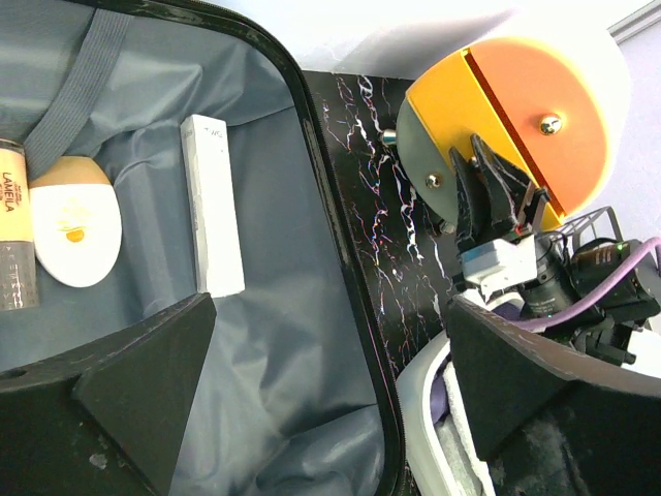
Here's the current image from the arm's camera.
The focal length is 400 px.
quick depth q: does the small metal knob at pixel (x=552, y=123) need to go farther from the cam or closer to the cam to get to the beige tube?
a) farther
b) closer
b) closer
Which vertical direction in the frame gets the beige tube over to the small metal knob?
a) up
b) down
a) up
Toward which side of the photo does the beige tube have to be moved to sit in line with the gripper?
a) left
b) right
b) right
Does the beige tube appear to the left or to the right of the small metal knob in the frame?
a) left
b) right
a) left
